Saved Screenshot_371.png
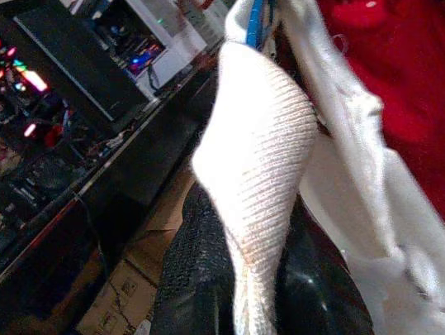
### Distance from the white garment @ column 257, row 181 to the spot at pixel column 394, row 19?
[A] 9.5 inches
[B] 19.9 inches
[B]

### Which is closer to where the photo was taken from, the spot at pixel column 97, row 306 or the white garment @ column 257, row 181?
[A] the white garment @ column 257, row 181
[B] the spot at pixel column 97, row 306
[A]

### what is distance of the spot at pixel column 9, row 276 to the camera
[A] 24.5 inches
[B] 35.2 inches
[A]

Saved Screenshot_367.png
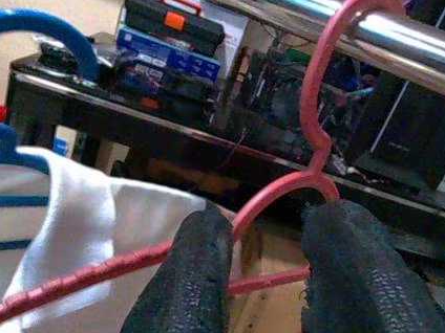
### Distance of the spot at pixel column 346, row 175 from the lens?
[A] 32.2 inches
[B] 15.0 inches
[A]

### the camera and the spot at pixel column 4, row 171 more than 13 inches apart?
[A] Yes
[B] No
[B]

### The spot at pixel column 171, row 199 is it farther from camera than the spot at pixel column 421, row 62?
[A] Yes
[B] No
[A]

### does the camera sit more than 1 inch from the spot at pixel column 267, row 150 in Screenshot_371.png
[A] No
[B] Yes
[B]

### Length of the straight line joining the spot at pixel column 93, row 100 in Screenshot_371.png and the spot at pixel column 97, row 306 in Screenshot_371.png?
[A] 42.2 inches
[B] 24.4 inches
[B]

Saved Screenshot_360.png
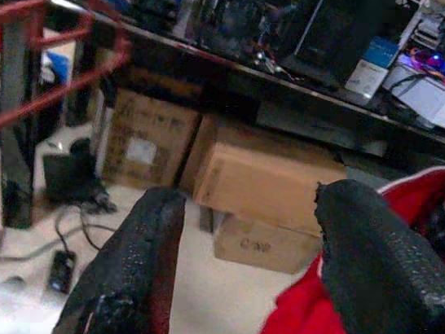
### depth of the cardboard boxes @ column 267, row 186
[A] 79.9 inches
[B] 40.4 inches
[B]

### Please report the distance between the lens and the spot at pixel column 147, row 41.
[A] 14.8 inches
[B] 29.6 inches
[B]

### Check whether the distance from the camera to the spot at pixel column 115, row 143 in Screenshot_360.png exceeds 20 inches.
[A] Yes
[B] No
[A]

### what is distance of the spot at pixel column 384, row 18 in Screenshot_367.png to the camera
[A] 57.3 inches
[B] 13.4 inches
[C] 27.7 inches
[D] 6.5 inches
[D]

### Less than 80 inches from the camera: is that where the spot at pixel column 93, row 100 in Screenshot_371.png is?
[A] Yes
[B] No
[A]

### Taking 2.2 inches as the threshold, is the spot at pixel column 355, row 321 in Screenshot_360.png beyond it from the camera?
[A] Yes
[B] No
[A]

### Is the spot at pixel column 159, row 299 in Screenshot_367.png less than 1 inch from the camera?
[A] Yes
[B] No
[B]

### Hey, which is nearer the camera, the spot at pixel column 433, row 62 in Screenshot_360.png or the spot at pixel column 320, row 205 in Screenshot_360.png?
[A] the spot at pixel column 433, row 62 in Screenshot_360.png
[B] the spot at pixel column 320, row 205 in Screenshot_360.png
[B]

